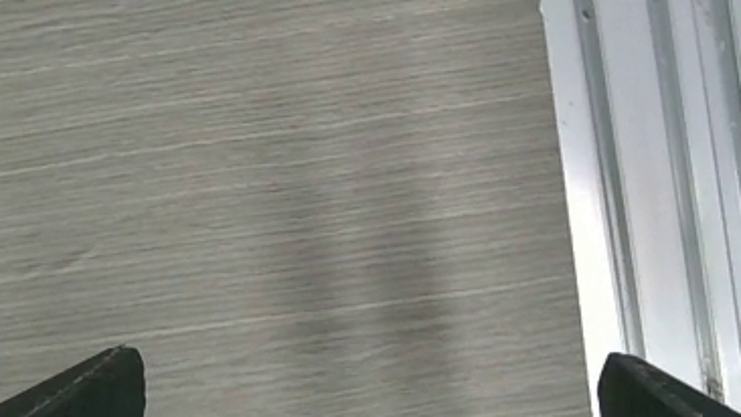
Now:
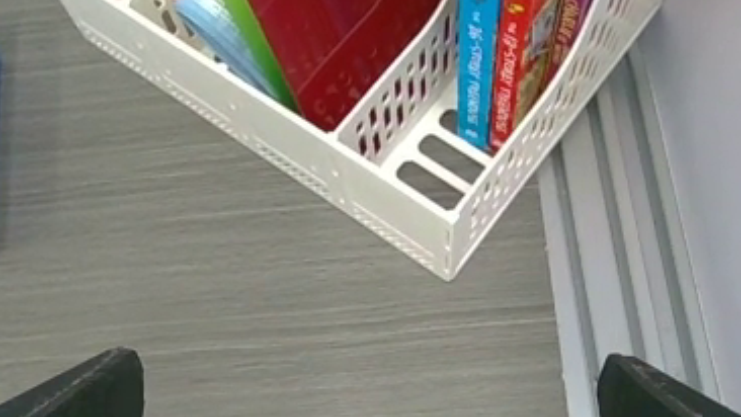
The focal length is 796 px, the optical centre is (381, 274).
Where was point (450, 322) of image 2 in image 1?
out of view
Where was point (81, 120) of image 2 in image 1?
out of view
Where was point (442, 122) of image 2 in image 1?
out of view
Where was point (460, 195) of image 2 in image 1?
out of view
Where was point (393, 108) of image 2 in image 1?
out of view
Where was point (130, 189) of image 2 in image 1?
out of view
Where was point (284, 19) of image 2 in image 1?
out of view
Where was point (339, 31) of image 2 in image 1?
out of view
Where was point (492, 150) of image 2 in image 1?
out of view
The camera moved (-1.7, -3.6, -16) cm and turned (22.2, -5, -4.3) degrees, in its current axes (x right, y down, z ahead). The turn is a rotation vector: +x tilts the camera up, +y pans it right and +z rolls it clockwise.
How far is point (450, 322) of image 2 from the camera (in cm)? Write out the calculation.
Match in image 1: out of view, so can't triangulate
Depth ≈ 48.4 cm
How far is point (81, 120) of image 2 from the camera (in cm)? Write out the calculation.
Match in image 1: out of view, so can't triangulate
Depth ≈ 55.2 cm
